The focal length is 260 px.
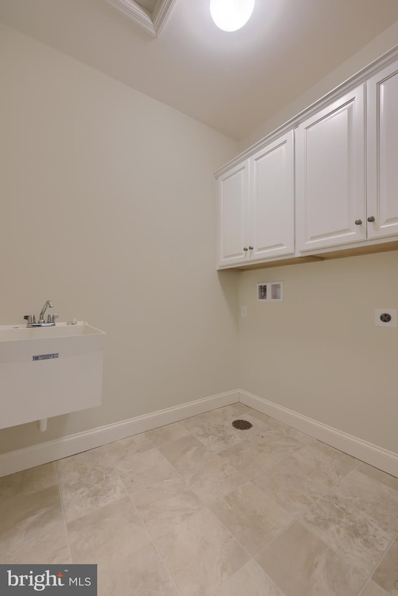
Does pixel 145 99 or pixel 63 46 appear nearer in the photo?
pixel 63 46

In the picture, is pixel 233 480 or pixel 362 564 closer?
pixel 362 564

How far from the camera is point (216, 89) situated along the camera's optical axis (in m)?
2.09

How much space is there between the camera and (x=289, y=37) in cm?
168

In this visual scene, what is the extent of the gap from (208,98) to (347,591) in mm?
3067

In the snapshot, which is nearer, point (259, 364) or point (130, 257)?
point (130, 257)

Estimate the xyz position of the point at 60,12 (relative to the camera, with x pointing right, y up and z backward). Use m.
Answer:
(-0.82, 1.69, -1.52)

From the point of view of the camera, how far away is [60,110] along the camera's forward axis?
175 centimetres

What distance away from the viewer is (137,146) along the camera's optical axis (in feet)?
6.79

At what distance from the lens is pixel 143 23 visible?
5.18 ft

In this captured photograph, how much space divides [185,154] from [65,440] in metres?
2.47

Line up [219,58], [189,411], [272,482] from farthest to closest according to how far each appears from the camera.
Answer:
[189,411]
[219,58]
[272,482]

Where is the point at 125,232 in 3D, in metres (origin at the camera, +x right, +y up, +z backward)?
(-0.57, 0.51, -2.01)

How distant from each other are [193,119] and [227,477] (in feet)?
9.44

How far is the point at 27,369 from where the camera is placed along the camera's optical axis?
3.75 ft

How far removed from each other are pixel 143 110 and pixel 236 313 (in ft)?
6.50

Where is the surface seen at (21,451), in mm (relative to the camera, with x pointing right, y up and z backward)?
(-1103, -956, -1603)

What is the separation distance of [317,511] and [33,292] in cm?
203

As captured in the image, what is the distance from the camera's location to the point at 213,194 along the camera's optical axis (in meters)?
2.53

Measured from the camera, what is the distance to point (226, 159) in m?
2.64

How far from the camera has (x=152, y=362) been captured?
2143 mm

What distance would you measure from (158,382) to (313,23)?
2692 mm

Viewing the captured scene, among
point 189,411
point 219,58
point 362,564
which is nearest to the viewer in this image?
point 362,564
